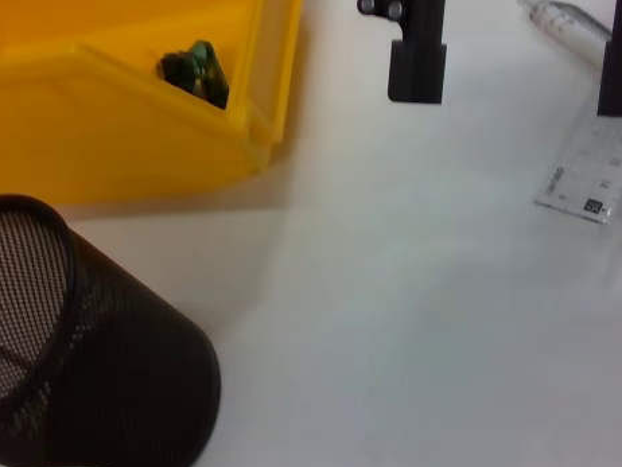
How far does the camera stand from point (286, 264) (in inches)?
13.65

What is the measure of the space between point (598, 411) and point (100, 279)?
16.8cm

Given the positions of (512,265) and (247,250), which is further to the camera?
(247,250)

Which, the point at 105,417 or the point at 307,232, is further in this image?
the point at 307,232

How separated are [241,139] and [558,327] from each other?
0.133 metres

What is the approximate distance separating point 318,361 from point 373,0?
15.3 centimetres

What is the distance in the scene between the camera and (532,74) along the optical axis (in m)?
0.345

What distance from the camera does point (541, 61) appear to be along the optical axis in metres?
0.346

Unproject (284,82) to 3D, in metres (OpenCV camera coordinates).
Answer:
(-0.011, -0.065, 0.352)

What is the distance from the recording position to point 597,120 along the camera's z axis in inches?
12.07

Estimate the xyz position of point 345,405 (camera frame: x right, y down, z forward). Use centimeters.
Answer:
(1.3, 6.4, 30.9)

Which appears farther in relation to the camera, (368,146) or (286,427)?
(368,146)

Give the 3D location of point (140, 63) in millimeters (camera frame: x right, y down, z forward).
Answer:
(-92, -92, 436)

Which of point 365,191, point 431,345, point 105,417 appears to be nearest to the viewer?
point 105,417

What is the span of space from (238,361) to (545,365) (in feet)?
0.387

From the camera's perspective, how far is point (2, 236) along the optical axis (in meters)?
0.290

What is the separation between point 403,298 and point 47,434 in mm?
139

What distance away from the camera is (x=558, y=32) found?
340 mm

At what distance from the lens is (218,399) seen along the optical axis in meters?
0.328

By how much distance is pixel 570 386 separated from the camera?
0.284m

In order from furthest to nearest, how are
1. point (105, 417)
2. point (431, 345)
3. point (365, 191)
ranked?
point (365, 191) → point (431, 345) → point (105, 417)

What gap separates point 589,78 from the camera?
1.095 ft

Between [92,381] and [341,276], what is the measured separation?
114 mm
